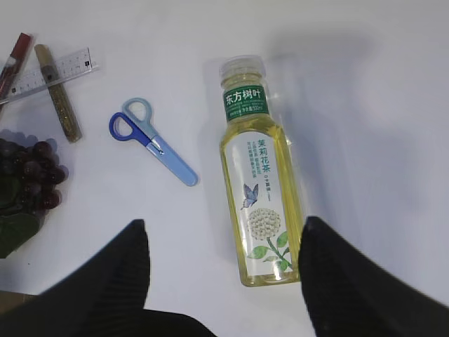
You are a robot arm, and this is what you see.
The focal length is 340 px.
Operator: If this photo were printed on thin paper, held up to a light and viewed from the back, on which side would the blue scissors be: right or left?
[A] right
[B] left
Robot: [A] right
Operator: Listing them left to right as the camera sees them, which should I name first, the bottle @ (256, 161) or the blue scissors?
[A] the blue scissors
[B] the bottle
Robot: [A] the blue scissors
